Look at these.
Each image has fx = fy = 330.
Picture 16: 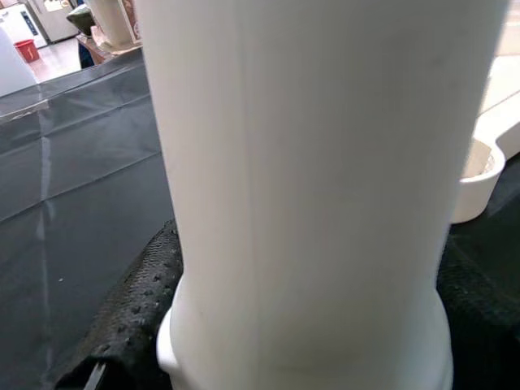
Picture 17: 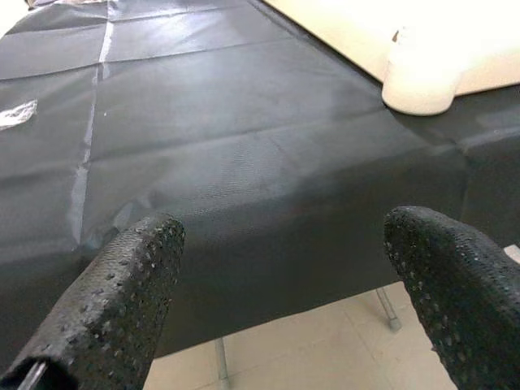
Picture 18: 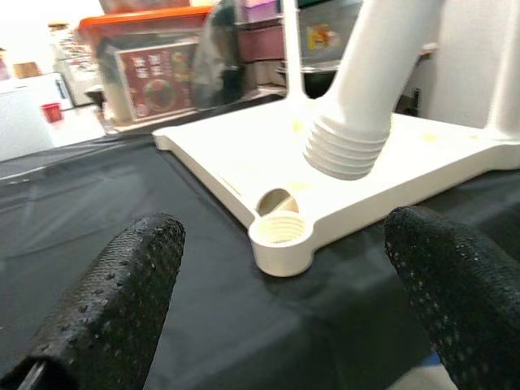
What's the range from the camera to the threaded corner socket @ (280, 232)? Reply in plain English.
Roughly 322 millimetres from the viewpoint.
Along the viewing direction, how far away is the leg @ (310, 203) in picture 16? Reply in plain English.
Its depth is about 50 millimetres.
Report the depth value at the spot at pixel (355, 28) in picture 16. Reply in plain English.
It's roughly 40 millimetres from the lens.
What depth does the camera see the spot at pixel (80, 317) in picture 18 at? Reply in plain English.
Maybe 56 millimetres.
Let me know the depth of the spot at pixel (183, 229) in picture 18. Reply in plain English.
Estimated at 102 millimetres.
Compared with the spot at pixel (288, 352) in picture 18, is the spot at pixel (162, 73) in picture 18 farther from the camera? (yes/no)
Yes.
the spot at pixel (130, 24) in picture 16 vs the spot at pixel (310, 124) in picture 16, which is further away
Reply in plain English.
The spot at pixel (130, 24) in picture 16 lies farther out.
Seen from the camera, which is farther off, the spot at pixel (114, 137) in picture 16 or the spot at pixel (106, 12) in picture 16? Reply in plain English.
The more distant is the spot at pixel (106, 12) in picture 16.
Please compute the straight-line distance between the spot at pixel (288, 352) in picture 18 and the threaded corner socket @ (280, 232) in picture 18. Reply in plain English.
Straight line: 108 millimetres.
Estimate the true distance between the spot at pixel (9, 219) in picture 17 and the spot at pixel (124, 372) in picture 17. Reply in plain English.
Roughly 204 millimetres in a straight line.
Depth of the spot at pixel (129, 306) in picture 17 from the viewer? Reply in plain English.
63 millimetres, roughly.
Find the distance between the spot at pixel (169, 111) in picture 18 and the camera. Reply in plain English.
1024 millimetres or so.
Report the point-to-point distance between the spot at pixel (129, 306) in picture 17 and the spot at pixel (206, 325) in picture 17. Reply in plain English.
roughly 202 millimetres
